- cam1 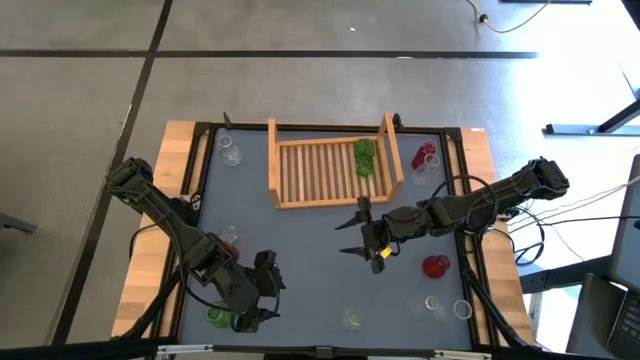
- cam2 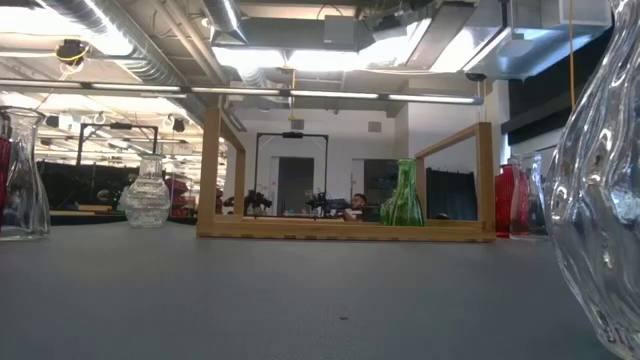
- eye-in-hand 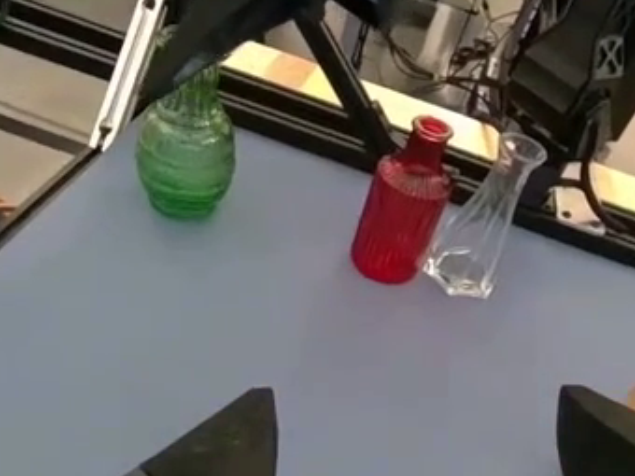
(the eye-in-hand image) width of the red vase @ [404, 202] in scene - 5.6 cm.
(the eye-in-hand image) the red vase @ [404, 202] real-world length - 12.8 cm.
